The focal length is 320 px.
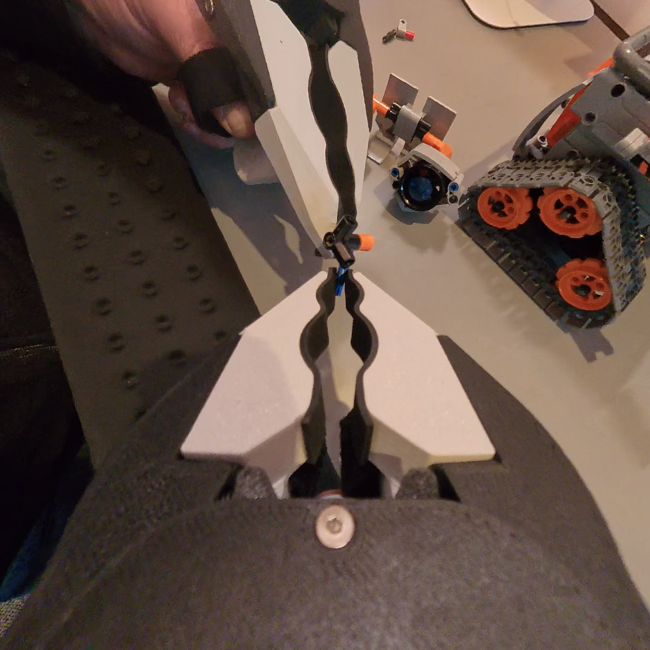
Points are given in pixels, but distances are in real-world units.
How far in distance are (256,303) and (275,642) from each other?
6.96 inches

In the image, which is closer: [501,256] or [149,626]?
[149,626]

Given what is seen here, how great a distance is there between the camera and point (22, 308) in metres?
0.228

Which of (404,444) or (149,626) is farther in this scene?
(404,444)

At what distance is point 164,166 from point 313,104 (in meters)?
0.111

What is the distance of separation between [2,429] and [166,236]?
15.6 cm

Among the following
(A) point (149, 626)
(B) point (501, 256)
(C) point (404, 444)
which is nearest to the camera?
(A) point (149, 626)

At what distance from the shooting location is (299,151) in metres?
0.129

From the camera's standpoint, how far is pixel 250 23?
112 millimetres

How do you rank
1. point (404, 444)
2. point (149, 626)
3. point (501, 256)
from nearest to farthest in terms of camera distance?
point (149, 626) → point (404, 444) → point (501, 256)

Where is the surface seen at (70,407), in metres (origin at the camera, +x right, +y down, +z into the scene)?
(-0.186, 0.059, 0.253)

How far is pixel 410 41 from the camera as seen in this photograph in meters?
0.294

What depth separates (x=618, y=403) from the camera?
0.214 meters

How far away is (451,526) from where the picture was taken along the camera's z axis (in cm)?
5.1

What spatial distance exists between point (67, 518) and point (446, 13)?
0.620m

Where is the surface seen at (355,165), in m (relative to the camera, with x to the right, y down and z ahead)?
(0.015, -0.077, 0.150)

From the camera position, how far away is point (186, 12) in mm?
127

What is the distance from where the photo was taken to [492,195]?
0.722 ft

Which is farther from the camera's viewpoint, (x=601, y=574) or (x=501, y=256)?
(x=501, y=256)

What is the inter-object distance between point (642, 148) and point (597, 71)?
64mm

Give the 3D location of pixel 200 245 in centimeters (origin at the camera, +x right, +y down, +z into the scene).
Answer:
(-7.4, -4.8, 19.4)

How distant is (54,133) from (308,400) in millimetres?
248

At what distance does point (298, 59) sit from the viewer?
0.127 meters
